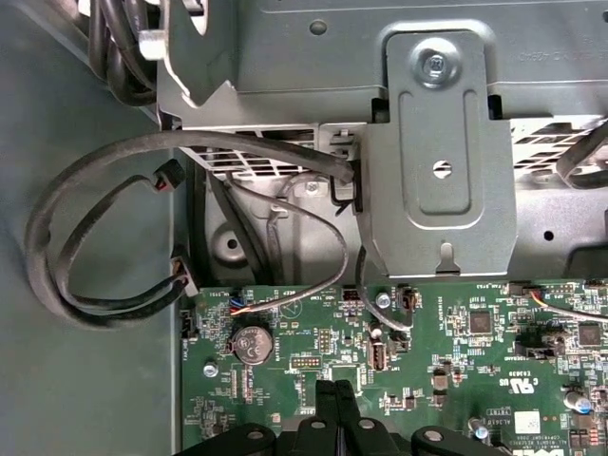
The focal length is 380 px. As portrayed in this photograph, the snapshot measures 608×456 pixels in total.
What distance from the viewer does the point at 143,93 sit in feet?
0.508

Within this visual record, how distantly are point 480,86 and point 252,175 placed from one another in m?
0.124

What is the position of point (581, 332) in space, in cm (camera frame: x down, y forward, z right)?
(5.4, 19.9, 14.9)

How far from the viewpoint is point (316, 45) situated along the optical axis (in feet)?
0.423

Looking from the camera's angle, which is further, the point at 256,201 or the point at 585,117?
the point at 256,201

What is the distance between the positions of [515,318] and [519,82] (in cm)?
13.0

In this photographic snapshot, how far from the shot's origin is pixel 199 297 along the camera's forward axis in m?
0.208

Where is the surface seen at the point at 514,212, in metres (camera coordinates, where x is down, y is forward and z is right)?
(-0.007, 0.124, 0.070)

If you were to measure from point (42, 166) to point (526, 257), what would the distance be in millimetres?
235

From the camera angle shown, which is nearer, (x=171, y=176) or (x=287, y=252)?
(x=171, y=176)

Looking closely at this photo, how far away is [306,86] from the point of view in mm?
128

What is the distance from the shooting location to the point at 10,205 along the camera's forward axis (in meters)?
0.096

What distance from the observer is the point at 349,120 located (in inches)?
5.08

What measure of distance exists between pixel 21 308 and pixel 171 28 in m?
0.081

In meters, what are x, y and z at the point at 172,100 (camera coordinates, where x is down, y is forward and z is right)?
(-0.047, 0.131, -0.046)

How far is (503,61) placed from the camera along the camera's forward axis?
126 mm

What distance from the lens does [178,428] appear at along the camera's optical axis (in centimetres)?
20.0

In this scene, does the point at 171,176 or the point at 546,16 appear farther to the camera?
the point at 171,176

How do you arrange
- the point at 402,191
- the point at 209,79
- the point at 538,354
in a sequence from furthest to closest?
the point at 538,354 > the point at 402,191 > the point at 209,79

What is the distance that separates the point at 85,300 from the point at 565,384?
232mm

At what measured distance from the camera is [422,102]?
127 mm

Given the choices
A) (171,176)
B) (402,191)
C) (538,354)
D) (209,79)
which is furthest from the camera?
(538,354)

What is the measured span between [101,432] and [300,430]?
0.264 ft
